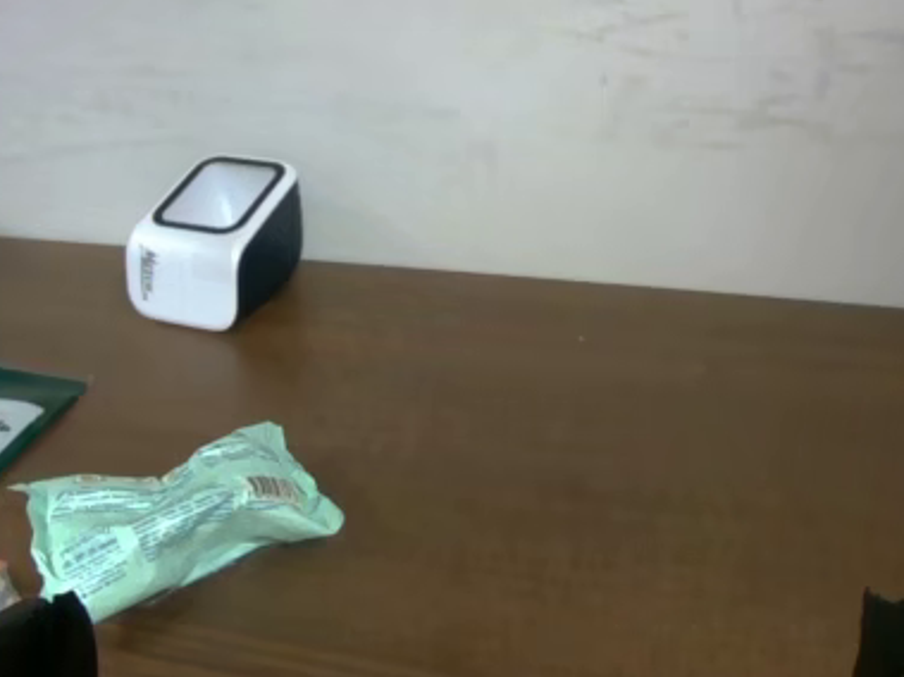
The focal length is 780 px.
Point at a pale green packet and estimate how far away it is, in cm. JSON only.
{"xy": [134, 535], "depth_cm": 30.1}
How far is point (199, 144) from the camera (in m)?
0.62
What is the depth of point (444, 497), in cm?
38.7
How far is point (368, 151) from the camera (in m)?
0.61
